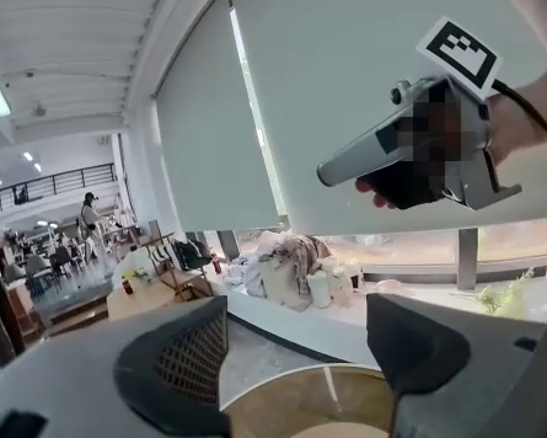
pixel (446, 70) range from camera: 6.9cm
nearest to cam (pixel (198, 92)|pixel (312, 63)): pixel (312, 63)
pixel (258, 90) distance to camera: 89.6cm
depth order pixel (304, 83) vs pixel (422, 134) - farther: pixel (304, 83)
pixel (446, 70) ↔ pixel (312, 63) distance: 83.7cm
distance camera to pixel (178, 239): 221.1cm
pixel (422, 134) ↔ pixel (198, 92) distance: 167.7cm
